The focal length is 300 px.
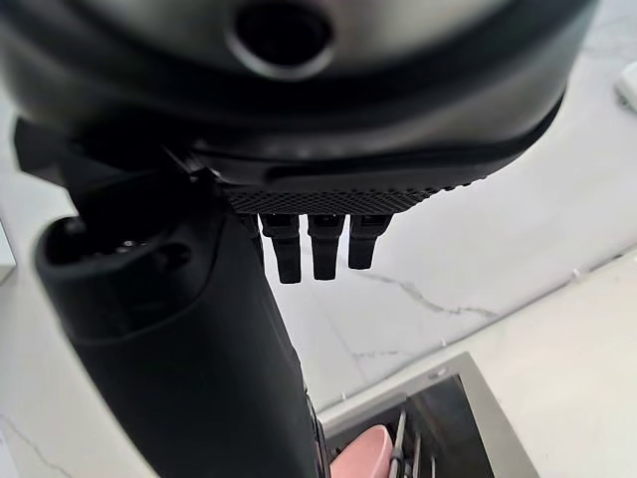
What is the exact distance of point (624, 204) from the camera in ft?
1.321

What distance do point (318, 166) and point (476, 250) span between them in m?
0.474

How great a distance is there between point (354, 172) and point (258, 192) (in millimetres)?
24

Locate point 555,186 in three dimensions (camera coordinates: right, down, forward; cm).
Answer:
(34.3, -9.0, 43.3)

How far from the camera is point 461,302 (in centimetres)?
47.9

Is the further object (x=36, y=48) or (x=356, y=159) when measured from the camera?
(x=356, y=159)

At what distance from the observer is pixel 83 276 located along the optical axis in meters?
0.038

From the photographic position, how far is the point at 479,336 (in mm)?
462

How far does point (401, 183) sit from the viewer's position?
2.99 inches

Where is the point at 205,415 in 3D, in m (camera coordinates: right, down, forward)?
(-0.018, 0.027, 0.049)

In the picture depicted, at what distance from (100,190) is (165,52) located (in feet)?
0.071

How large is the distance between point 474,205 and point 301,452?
0.484 metres

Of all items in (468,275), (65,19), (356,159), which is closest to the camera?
(65,19)

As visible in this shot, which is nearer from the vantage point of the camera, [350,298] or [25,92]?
[25,92]

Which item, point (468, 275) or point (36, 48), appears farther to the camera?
point (468, 275)

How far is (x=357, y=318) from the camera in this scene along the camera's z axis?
53.9 cm

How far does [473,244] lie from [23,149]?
1.688ft

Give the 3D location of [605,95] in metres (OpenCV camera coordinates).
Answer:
(0.399, -0.213, 0.409)

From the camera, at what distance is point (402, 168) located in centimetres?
6.7

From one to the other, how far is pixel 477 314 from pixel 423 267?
4.20 inches

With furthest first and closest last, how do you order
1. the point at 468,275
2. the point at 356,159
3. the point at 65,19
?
the point at 468,275
the point at 356,159
the point at 65,19

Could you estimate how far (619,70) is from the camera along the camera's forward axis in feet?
1.319

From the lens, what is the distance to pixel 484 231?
465 mm
